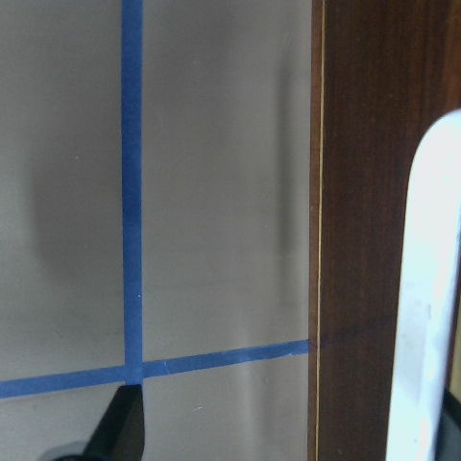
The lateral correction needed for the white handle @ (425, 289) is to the right.
